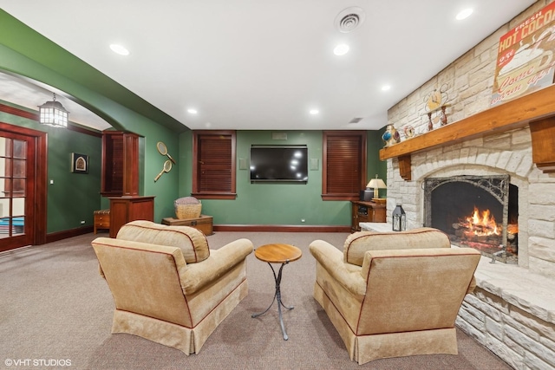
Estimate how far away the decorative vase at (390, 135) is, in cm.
314.3
